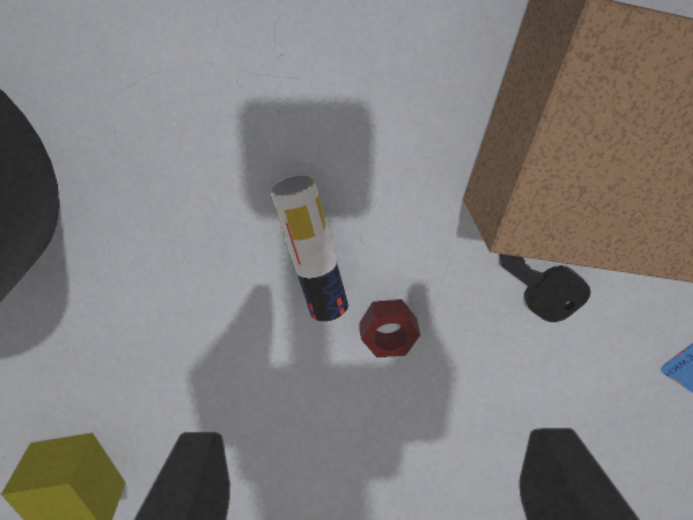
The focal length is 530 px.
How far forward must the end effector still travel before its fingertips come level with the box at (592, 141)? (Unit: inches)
2.7 inches
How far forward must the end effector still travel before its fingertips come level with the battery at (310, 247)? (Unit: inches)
3.6 inches
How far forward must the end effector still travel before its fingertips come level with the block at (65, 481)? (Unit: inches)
3.3 inches
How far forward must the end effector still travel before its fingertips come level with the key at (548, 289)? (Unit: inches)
4.1 inches
